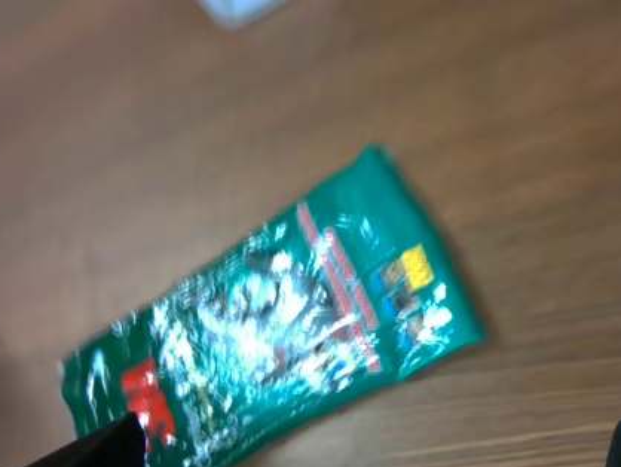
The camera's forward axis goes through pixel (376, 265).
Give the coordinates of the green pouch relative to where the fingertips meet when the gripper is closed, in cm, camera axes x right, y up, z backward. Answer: (-2.8, 1.0, -18.6)
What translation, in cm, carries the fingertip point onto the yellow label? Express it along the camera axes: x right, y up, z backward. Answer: (2.2, 3.7, -16.8)
